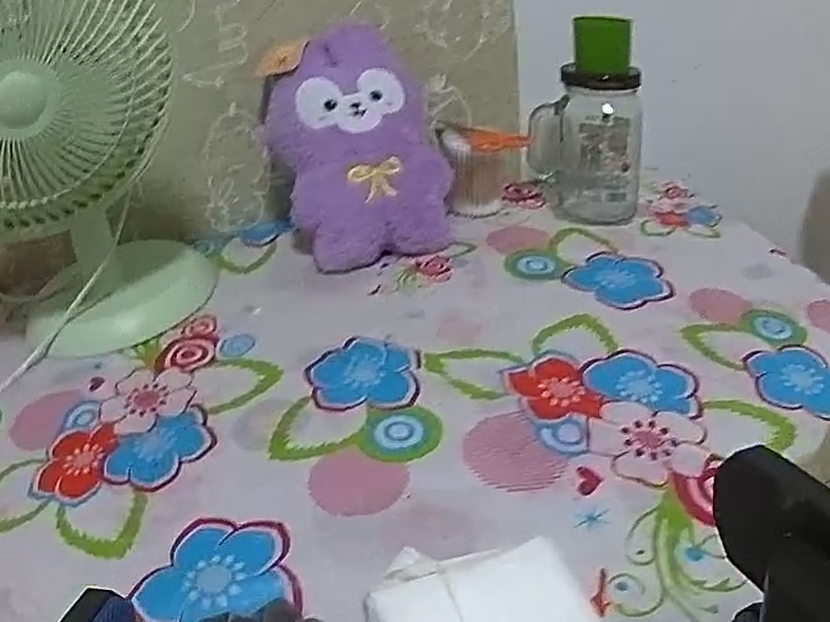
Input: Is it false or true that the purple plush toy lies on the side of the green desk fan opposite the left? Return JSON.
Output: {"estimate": "true"}
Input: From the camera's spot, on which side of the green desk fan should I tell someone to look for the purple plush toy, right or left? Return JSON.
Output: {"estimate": "right"}
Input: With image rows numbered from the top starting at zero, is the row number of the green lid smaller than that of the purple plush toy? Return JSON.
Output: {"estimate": "yes"}
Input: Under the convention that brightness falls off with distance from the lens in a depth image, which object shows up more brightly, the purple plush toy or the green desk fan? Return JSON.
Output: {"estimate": "the green desk fan"}
